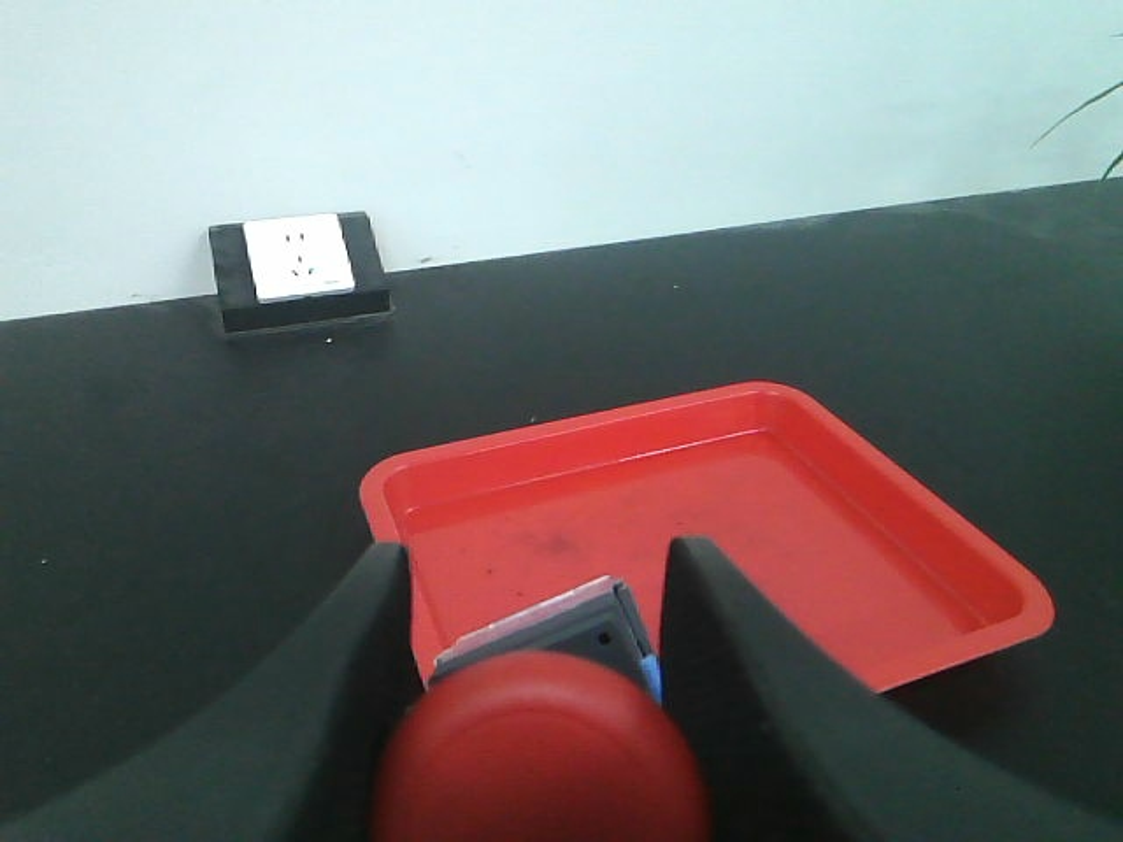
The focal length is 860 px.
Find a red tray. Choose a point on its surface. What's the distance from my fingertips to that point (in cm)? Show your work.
Where the fingertips would meet: pixel (546, 599), depth ≈ 12.0 cm
Red tray: pixel (509, 518), depth ≈ 55.7 cm
Forward = object depth − fingertip depth = 55.7 − 12.0 = 43.7 cm
Right of the fingertips ≈ -2.3 cm
Down from the fingertips ≈ 5.7 cm
Distance = √(forward² + right² + down²) = √(43.7² + (-2.3)² + 5.7²) = 44.1 cm
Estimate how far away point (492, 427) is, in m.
0.65
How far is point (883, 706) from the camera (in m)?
0.08
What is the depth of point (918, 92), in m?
1.02
